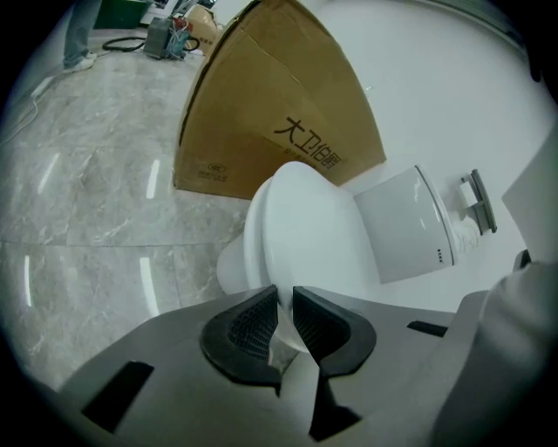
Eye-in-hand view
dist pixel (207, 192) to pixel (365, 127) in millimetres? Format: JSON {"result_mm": 658}
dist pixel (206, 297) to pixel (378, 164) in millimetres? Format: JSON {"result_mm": 1002}
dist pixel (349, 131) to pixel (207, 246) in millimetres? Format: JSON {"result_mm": 656}
